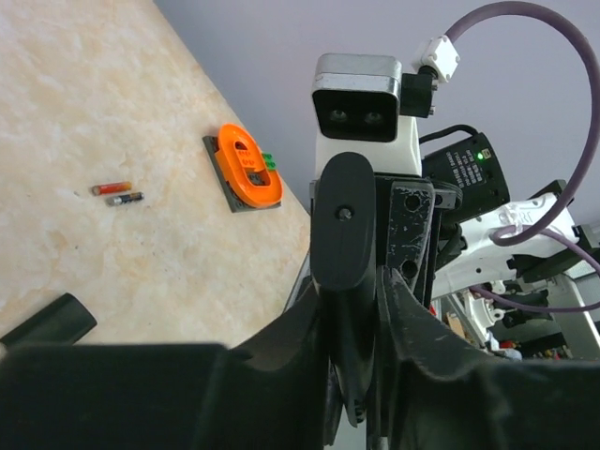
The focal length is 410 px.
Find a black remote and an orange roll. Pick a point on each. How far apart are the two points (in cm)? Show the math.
Black remote: at (52, 322), depth ≈ 34.2 cm
Orange roll: at (248, 166), depth ≈ 66.1 cm
Difference in the image plane ≈ 19.7 cm
Depth difference = 66.1 - 34.2 = 31.9 cm
Distance = sqrt(difference in the image plane^2 + depth difference^2) = sqrt(19.7^2 + 31.9^2) = 37.5 cm
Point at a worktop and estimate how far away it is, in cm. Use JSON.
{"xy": [67, 95], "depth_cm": 45.0}
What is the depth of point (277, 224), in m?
0.725
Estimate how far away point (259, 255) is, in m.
0.642
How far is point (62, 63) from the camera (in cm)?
46.1
